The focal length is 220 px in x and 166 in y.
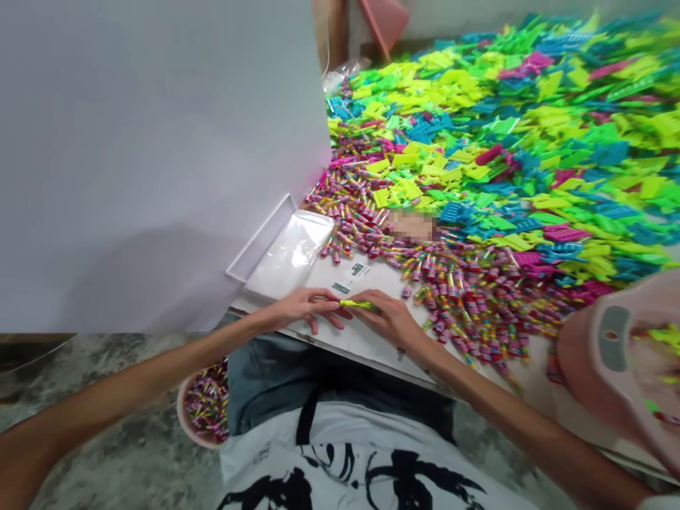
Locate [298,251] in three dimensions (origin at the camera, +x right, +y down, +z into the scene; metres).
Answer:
(-0.085, -0.010, 0.434)

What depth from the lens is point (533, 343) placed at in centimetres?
38.9

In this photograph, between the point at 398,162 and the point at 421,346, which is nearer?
the point at 421,346

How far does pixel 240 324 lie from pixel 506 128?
0.76m

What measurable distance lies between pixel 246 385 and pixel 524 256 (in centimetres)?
58.7

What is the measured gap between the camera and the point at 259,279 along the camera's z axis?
1.350ft

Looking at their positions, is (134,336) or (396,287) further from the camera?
(134,336)

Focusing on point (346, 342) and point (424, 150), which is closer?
point (346, 342)

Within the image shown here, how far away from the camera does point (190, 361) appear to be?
0.24 m

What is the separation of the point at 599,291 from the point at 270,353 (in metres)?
0.59

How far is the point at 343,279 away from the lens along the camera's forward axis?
441 millimetres

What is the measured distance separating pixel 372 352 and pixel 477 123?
29.77 inches

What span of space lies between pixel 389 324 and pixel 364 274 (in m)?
0.14

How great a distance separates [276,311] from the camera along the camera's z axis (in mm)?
322

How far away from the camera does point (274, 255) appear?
0.42 meters

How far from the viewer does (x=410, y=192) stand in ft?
1.65

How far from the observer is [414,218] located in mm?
499

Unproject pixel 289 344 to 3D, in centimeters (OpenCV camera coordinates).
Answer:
(-10.9, 25.3, 46.5)

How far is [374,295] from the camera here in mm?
371

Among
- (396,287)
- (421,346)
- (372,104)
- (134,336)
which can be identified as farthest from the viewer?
(134,336)

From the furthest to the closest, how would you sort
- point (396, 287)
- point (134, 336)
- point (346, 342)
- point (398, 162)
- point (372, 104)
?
1. point (134, 336)
2. point (372, 104)
3. point (398, 162)
4. point (396, 287)
5. point (346, 342)

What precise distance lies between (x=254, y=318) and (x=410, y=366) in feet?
0.86

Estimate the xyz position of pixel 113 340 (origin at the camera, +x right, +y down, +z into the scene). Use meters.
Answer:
(-0.988, 0.500, 0.855)
